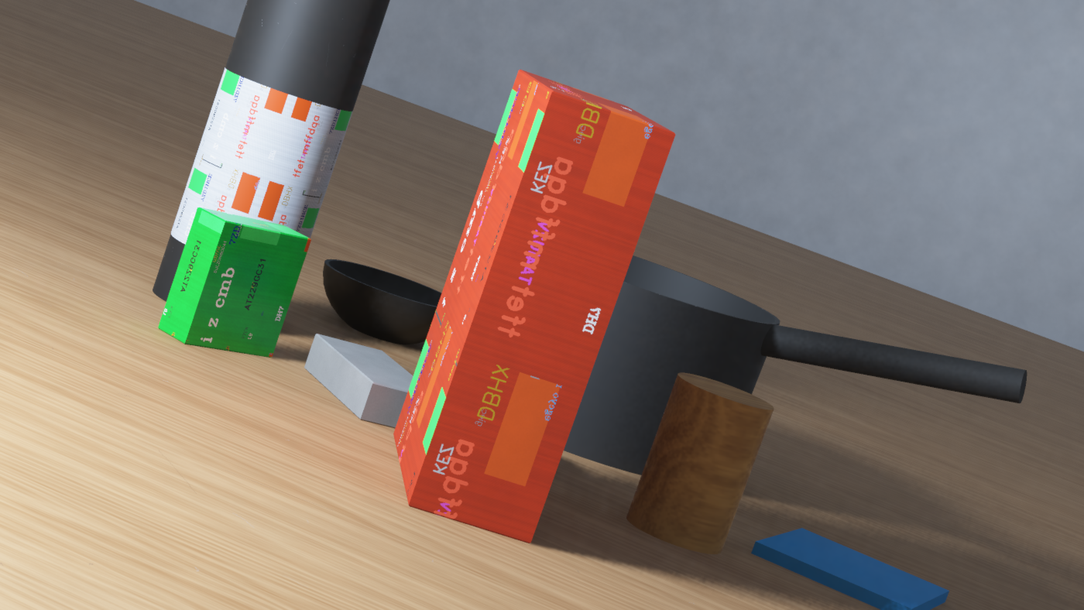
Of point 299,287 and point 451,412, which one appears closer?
point 451,412

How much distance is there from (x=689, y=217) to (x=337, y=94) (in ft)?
8.21

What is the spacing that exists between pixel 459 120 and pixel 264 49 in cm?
294.7

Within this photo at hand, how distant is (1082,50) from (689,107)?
722 millimetres

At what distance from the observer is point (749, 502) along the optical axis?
149.9cm

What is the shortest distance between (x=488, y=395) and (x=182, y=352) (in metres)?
0.27

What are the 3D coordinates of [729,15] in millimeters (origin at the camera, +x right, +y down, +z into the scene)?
(349, -539, 4235)

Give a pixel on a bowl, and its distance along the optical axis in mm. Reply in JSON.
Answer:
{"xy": [379, 305], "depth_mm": 1596}

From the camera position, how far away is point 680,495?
128.8 cm

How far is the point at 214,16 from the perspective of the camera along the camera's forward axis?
454.9 cm

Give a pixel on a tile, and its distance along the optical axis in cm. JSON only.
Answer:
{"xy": [849, 571], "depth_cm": 134.8}

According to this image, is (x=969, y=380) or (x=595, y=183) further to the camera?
(x=969, y=380)

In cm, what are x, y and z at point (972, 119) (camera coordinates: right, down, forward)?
(77.6, -33.4, 410.6)

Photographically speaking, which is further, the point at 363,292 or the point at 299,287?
the point at 299,287

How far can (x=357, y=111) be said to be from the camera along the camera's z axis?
3.71m

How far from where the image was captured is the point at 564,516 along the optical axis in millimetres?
1264

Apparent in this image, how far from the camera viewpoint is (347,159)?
2.85m

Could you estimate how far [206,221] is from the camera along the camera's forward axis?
1.37 metres

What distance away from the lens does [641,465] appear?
146.1cm
